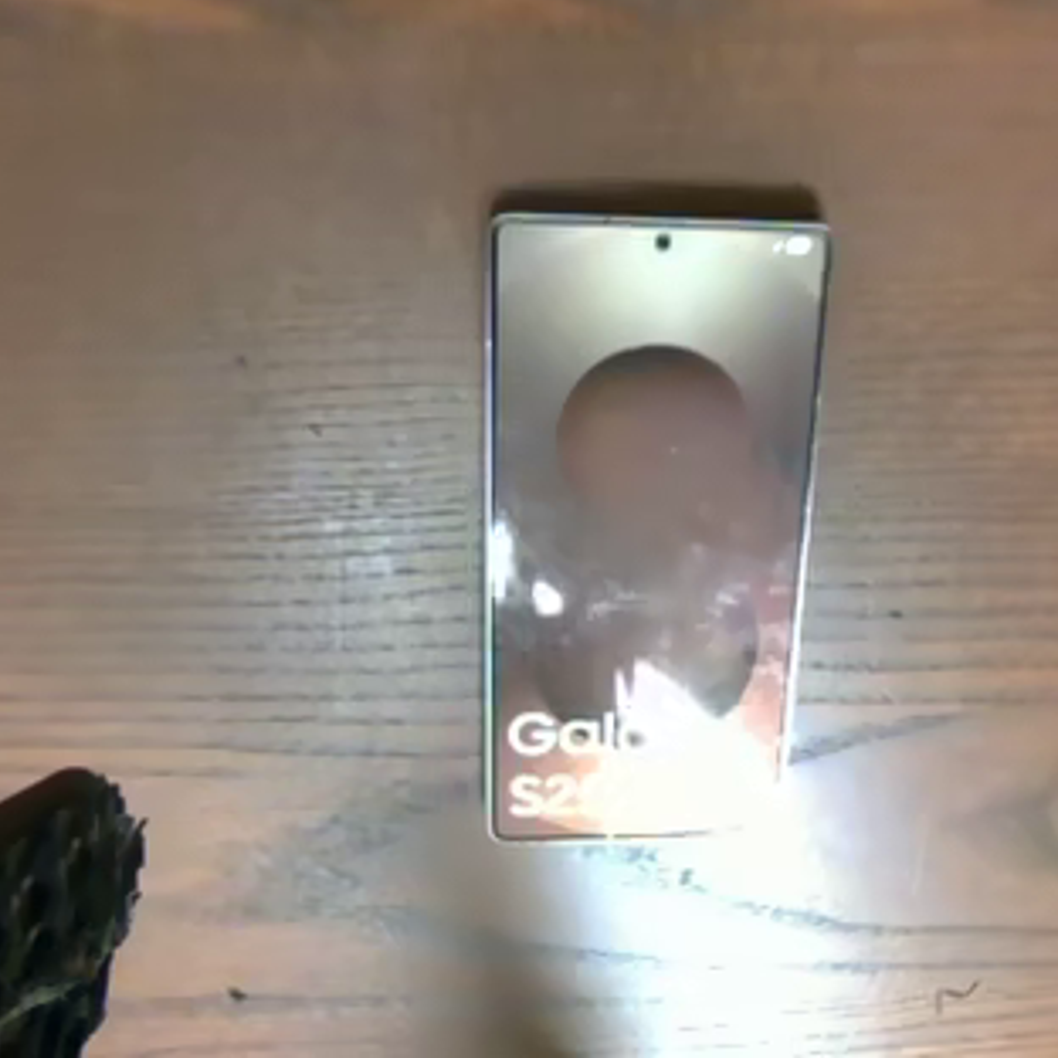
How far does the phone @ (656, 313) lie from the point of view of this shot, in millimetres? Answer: 247 millimetres
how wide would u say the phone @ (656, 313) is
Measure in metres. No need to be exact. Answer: 0.08 metres
